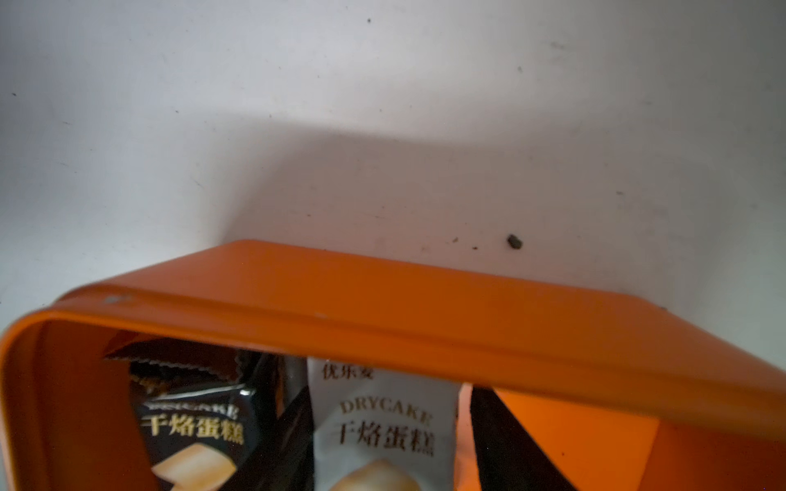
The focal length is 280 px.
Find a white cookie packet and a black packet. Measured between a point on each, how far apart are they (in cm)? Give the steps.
White cookie packet: at (383, 413), depth ≈ 7.3 cm
Black packet: at (203, 389), depth ≈ 8.0 cm
Gap across the image ≈ 5.3 cm
Depth gap = 8.0 − 7.3 = 0.7 cm
Distance = √(gap across the image² + depth gap²) = √(5.3² + 0.7²) = 5.3 cm
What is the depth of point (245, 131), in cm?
9.7
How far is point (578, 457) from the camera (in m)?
0.110
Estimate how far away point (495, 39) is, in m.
0.087
